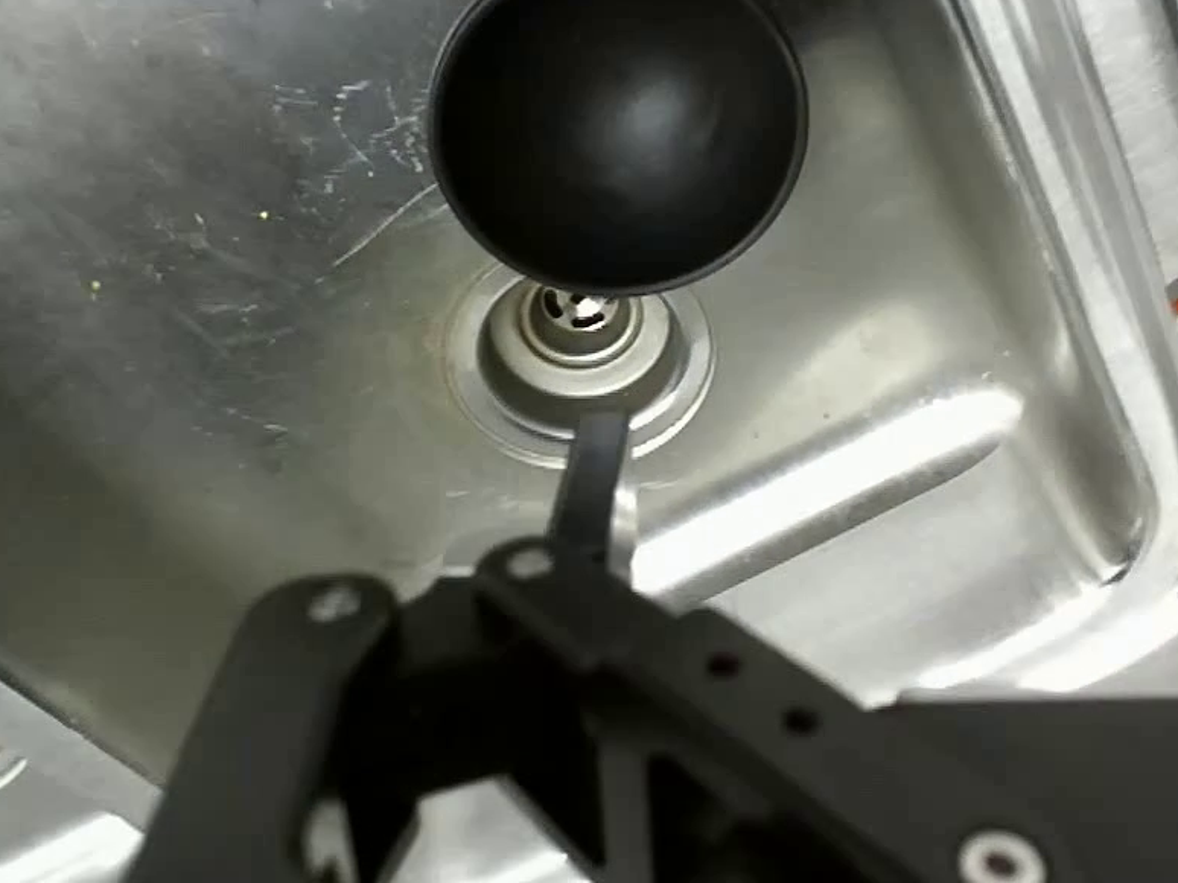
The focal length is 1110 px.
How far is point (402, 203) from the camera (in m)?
0.43
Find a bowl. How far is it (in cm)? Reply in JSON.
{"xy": [618, 121], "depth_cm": 37.9}
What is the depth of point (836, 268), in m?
0.47
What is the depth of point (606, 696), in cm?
9.4
